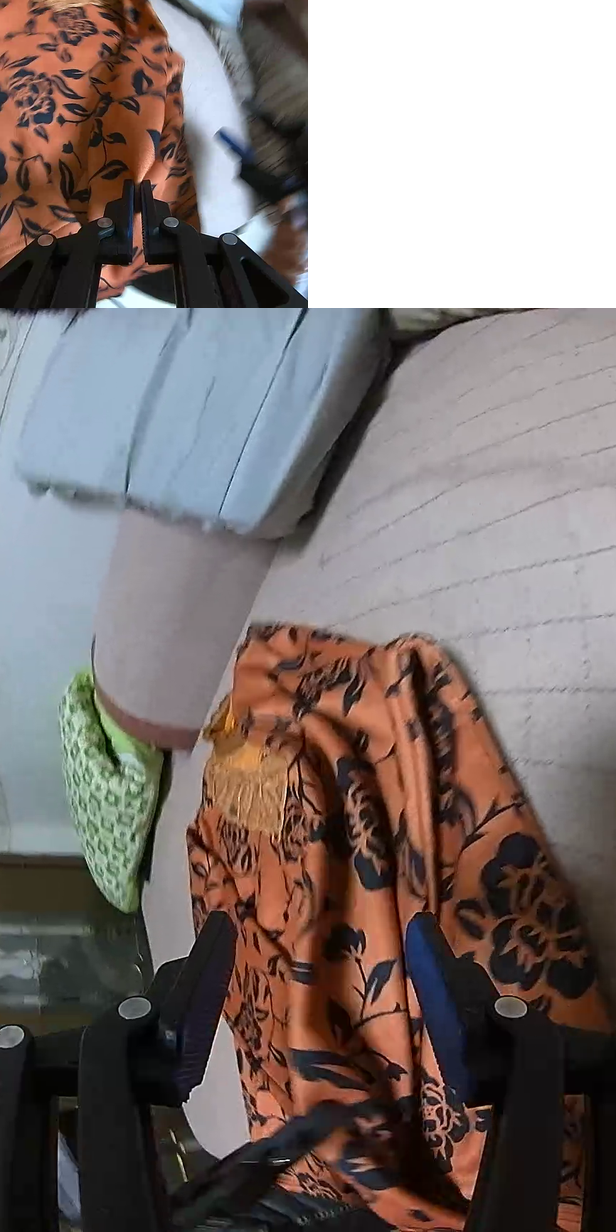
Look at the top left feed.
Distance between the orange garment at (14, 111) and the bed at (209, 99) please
38.7 centimeters
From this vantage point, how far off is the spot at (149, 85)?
19.9 centimeters
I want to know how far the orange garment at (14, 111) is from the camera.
13.3 centimeters
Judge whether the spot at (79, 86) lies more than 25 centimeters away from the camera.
no
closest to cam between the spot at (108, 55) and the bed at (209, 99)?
the spot at (108, 55)
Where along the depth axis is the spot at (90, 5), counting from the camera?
21.7 centimeters
